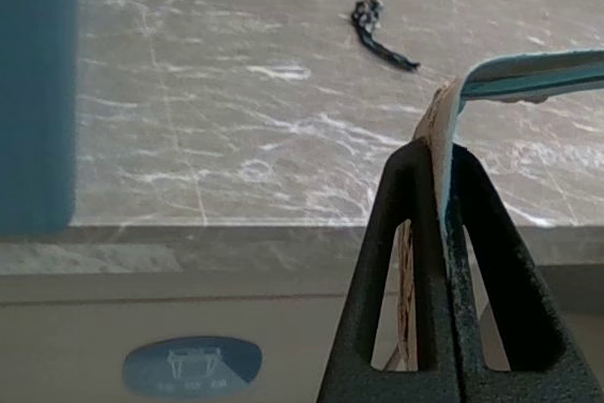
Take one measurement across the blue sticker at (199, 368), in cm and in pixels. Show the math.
True size ≈ 10.1 cm
Edges: (123, 368), (259, 368)
Size in the image = 259 - 123 = 136 px
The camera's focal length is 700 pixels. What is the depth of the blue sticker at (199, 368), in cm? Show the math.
Distance = focal length × true size / size in the image = 700 × 10.1 / 136 = 52.0 cm
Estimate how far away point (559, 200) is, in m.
0.427
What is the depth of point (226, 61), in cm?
45.6
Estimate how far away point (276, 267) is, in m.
0.382
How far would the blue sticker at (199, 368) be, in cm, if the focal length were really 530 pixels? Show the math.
Distance = focal length × true size / size in the image = 530 × 10.1 / 136 = 39.4 cm
